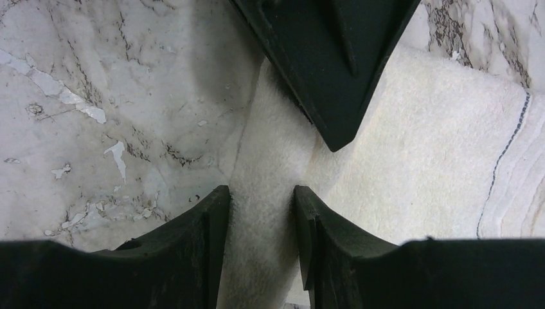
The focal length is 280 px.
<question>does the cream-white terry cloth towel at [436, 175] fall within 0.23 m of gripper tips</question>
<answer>Yes</answer>
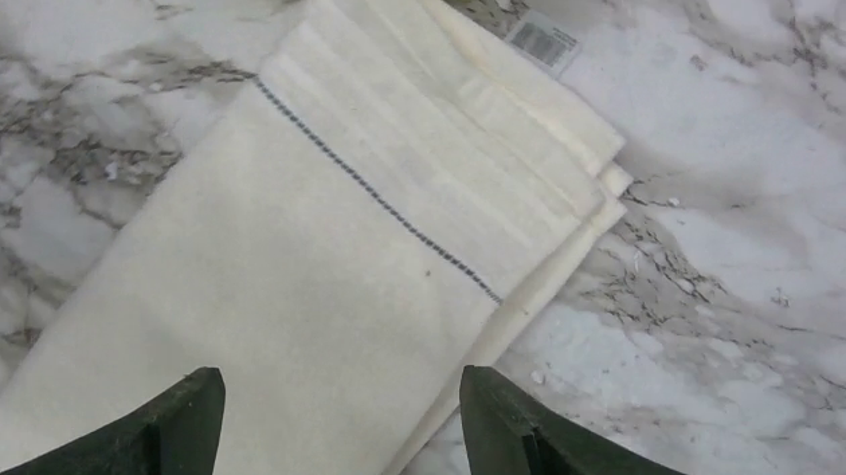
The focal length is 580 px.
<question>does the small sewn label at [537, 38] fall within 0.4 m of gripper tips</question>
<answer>Yes</answer>
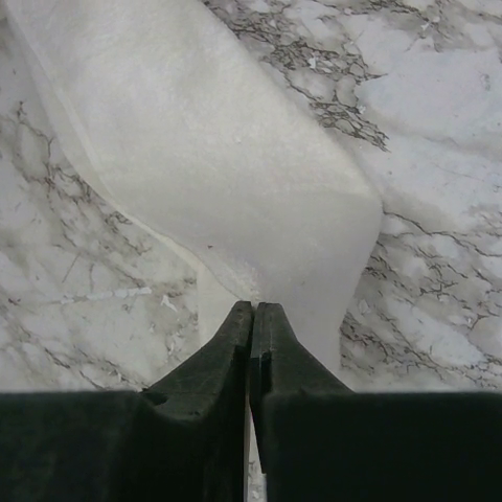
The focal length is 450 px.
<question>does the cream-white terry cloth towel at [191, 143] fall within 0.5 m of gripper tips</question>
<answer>Yes</answer>
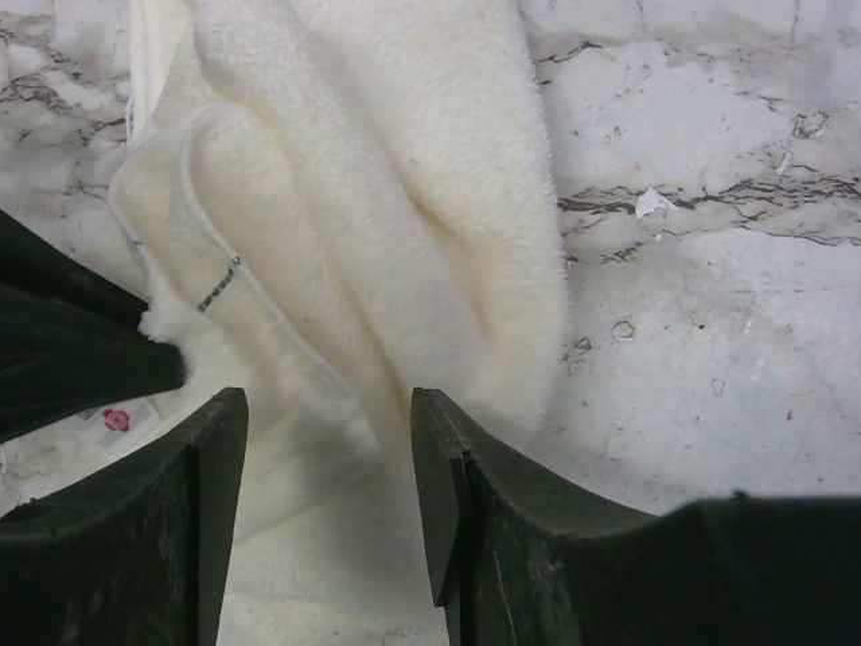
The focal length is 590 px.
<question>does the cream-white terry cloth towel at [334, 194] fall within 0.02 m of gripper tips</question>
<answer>No</answer>
